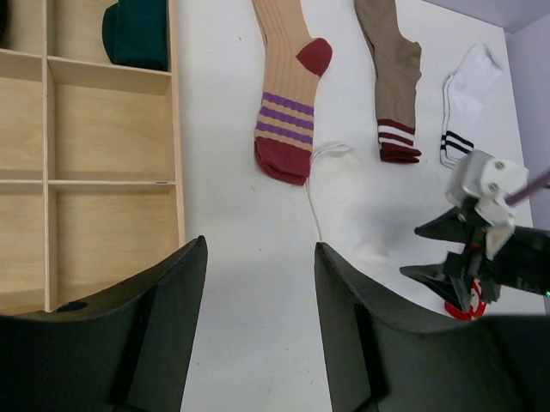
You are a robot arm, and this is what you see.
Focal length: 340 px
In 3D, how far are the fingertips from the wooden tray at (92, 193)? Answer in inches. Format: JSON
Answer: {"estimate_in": 10.0}
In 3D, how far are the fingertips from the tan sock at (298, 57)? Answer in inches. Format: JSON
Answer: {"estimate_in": 14.7}
